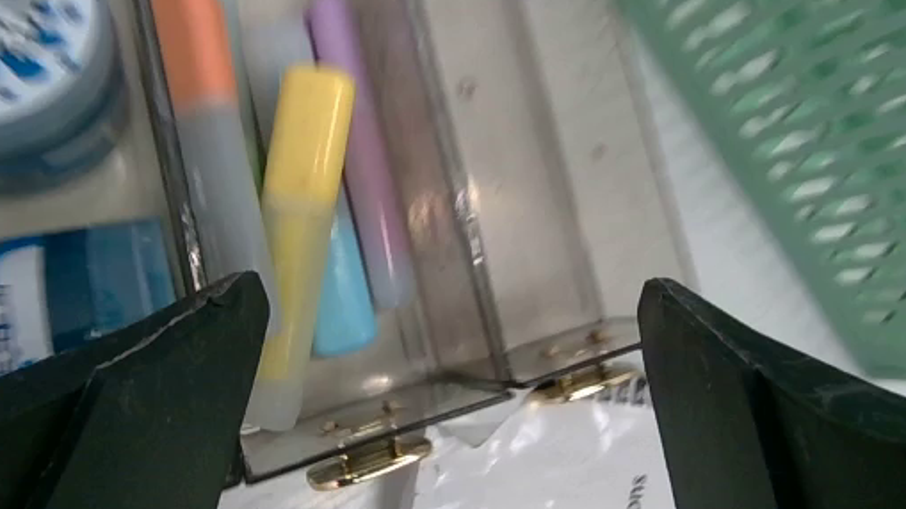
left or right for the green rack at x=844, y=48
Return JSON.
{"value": "right"}
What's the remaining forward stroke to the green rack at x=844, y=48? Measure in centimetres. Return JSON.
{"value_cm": 13.1}
